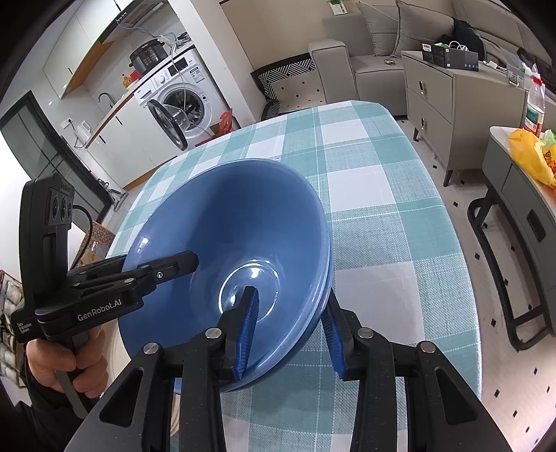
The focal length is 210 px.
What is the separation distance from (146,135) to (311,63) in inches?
60.75

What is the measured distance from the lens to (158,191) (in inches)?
18.25

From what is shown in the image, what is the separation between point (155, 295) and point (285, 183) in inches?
5.69

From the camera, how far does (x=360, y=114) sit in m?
0.34

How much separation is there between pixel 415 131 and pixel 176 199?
3.725 ft

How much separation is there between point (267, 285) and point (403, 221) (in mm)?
152

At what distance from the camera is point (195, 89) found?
3.500 feet

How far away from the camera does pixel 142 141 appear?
147.7cm

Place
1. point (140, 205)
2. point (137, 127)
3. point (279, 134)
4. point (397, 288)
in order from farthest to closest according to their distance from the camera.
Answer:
1. point (137, 127)
2. point (140, 205)
3. point (279, 134)
4. point (397, 288)

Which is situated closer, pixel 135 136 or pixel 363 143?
pixel 363 143

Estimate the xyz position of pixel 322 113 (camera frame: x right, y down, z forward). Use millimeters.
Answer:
(73, -267, 388)

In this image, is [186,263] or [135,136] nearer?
[186,263]

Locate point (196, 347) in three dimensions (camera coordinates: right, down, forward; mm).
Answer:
(-33, 39, 66)

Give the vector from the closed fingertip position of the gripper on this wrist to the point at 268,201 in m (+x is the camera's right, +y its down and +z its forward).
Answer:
(-0.016, -0.067, 0.034)

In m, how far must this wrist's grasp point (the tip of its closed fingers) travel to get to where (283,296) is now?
0.03

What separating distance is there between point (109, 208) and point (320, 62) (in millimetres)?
2555

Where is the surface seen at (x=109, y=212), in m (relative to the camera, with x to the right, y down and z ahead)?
(-2.088, -0.335, 1.840)

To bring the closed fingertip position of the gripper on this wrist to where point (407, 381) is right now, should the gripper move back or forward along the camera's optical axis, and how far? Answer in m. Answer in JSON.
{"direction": "back", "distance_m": 0.070}

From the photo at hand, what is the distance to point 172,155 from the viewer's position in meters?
1.66

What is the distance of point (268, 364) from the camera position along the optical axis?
7.4cm

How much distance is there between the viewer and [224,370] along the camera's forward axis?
0.201 ft

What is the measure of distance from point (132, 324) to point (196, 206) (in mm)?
117

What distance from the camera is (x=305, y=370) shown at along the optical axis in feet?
0.51

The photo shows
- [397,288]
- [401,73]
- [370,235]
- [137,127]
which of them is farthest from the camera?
[137,127]

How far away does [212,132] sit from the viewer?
1358 millimetres

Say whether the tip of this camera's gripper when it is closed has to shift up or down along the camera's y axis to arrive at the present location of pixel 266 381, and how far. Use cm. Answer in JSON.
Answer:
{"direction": "down", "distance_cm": 8.9}
